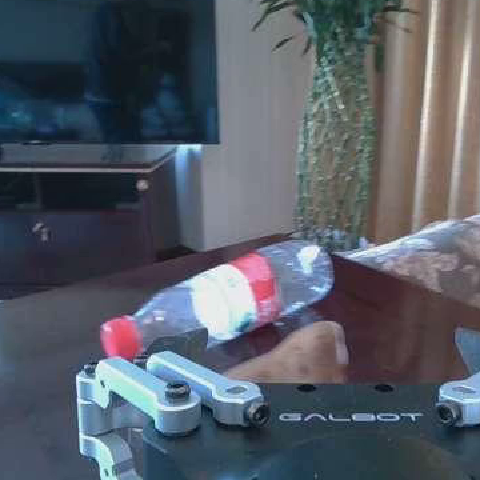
Query: need width of the bottle
[inches] Return JSON.
Result: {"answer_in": 2.4}
Query: How far does the bottle lie from the point of view of this shot, in inches? Return JSON.
Result: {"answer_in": 17.1}
Query: How long does the bottle measure from end to end, in inches? Return JSON.
Result: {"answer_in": 8.4}
